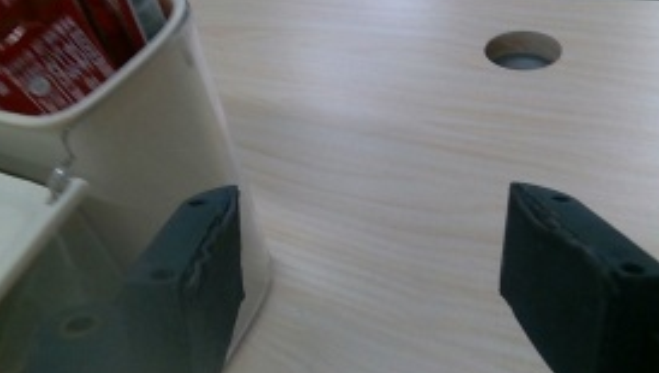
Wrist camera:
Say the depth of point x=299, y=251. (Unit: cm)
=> It's 26.2 centimeters away.
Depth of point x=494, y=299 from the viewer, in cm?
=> I'd estimate 22.6 centimeters.
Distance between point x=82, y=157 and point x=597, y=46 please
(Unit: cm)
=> 33.3 centimeters
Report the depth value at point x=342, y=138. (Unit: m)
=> About 0.320 meters from the camera.
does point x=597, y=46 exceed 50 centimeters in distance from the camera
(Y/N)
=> N
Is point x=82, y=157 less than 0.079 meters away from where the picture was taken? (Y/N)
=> N
